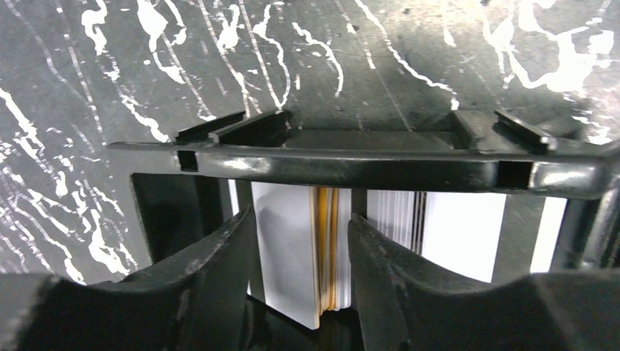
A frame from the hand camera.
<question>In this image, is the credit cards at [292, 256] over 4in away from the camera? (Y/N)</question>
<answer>Y</answer>
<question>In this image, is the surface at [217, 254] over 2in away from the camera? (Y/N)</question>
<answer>Y</answer>
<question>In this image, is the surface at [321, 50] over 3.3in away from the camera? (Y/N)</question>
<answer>Y</answer>
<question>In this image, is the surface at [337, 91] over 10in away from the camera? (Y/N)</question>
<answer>N</answer>
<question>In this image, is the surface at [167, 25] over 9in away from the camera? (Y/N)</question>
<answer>N</answer>
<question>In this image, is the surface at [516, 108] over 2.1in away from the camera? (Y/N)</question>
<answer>Y</answer>
